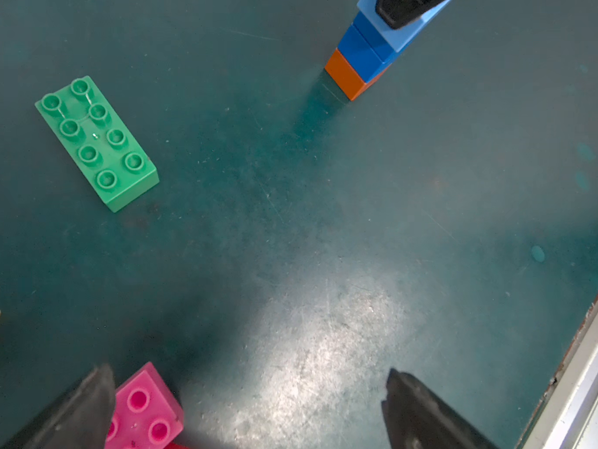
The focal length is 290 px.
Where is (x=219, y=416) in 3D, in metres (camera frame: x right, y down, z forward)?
(-0.043, 0.095, 0.149)

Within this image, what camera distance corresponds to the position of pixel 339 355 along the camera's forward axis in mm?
179

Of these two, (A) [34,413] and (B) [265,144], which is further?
(B) [265,144]

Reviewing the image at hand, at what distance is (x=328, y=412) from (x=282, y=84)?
194mm

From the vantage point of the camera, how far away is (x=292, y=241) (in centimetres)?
18.2

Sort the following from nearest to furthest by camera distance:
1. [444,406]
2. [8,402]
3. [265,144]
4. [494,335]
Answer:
[444,406] < [8,402] < [265,144] < [494,335]

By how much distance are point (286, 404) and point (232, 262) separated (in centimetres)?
7.9

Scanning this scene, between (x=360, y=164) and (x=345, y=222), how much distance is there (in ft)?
0.14

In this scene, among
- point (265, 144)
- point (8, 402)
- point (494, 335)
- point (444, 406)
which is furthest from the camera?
point (494, 335)

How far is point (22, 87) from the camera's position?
0.469 feet

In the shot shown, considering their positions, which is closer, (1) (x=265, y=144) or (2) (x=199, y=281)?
(2) (x=199, y=281)

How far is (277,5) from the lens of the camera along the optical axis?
0.703 ft

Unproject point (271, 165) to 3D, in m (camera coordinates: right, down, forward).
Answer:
(-0.019, -0.036, 0.187)

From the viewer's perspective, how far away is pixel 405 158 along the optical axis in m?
0.23

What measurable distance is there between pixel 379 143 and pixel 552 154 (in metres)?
0.16

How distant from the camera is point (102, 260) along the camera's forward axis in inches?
5.60

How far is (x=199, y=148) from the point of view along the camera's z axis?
0.17 meters

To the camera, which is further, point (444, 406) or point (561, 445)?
point (561, 445)

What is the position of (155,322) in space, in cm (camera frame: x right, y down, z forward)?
(-7.7, 4.9, 14.6)

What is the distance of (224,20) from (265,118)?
0.07 meters

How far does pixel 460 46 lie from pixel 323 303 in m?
0.24

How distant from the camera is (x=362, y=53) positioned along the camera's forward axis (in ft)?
0.63

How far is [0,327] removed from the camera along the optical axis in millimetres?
120
